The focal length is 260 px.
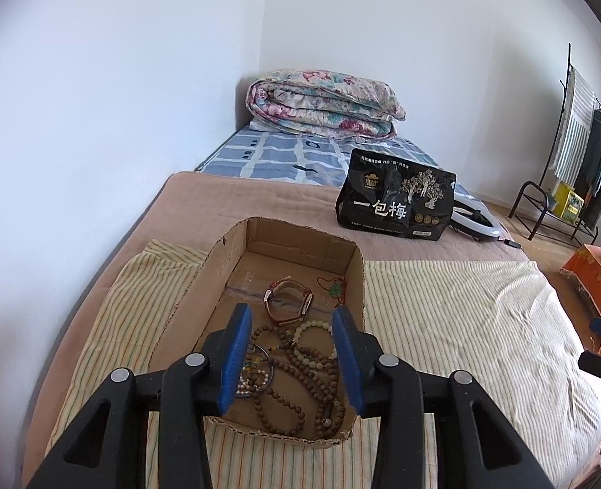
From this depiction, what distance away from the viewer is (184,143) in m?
0.588

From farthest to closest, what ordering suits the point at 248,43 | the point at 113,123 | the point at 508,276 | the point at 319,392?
the point at 248,43, the point at 508,276, the point at 113,123, the point at 319,392

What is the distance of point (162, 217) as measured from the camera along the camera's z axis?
43.2 centimetres

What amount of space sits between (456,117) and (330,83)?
1.101m

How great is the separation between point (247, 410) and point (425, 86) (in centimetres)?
185.8

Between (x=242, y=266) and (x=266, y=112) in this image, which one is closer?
(x=242, y=266)

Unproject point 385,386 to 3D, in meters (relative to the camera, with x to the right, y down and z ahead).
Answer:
(0.027, 0.044, 0.068)

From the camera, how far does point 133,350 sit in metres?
0.225

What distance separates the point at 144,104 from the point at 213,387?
509 mm

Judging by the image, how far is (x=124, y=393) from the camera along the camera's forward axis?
54 mm

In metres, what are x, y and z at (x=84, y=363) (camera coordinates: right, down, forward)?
(-0.248, 0.138, 0.191)

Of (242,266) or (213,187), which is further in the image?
(213,187)

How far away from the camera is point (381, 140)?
114.2cm

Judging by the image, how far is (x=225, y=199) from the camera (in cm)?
51.4

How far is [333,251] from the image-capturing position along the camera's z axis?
0.357m

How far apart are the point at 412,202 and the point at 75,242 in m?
0.582

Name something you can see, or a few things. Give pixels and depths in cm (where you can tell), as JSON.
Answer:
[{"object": "pale green bead bracelet", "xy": [310, 329]}, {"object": "clothes rack", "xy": [558, 131]}, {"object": "shallow cardboard box", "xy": [358, 270], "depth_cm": 31.3}, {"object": "beaded bangle", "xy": [254, 371]}, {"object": "reddish strap", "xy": [289, 302], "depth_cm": 31.8}, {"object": "striped cloth", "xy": [455, 316], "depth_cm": 33.3}]

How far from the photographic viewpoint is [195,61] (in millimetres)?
517
